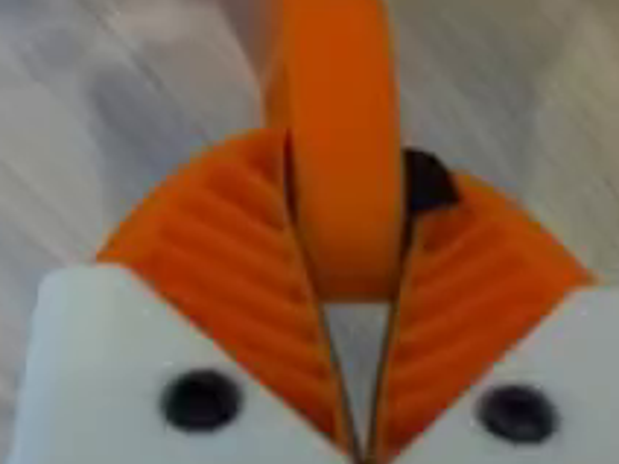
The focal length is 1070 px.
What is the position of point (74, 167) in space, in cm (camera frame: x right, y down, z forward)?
(-5.7, -1.6, 26.0)

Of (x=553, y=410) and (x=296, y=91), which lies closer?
(x=553, y=410)

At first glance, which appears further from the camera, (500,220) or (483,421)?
(500,220)

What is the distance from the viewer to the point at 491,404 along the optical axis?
0.483ft

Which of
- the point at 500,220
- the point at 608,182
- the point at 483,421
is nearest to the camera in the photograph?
the point at 483,421

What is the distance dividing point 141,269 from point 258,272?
0.70 inches

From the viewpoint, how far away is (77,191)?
0.865ft

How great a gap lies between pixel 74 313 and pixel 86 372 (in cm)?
1.2

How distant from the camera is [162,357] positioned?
148 millimetres

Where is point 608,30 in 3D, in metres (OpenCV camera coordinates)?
(0.074, -0.050, 0.257)

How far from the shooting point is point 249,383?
143 millimetres

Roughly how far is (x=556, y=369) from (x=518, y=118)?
0.414 ft

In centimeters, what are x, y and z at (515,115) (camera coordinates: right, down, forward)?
(5.2, -3.0, 26.7)

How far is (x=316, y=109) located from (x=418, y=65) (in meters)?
0.080

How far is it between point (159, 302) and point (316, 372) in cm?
2.5

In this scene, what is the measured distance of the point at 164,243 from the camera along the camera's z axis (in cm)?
16.9

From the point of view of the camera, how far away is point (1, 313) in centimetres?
28.0

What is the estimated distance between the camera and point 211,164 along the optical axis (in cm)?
18.1

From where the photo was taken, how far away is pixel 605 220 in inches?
11.36

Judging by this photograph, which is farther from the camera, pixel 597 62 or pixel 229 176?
pixel 597 62

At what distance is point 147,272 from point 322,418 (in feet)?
0.124

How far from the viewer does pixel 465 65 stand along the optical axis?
25.8 centimetres

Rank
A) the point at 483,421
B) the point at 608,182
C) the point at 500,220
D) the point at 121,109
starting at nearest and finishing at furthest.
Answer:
1. the point at 483,421
2. the point at 500,220
3. the point at 121,109
4. the point at 608,182
